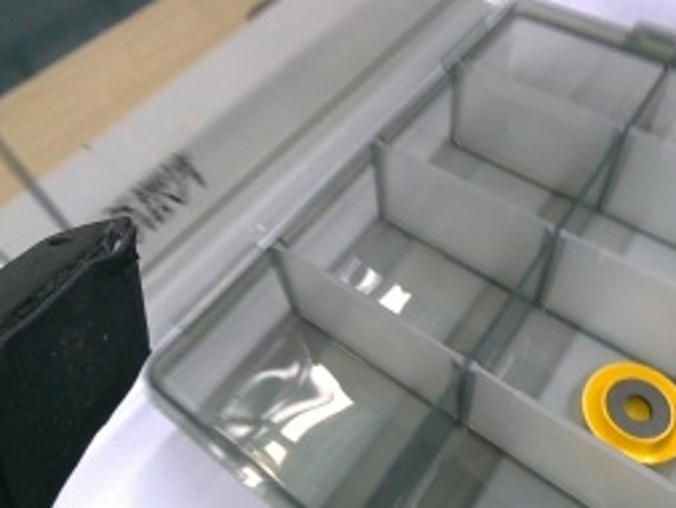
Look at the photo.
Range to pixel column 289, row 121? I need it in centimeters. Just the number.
17.4
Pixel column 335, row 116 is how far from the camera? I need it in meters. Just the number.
0.190
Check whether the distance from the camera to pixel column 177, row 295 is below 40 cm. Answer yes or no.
Yes
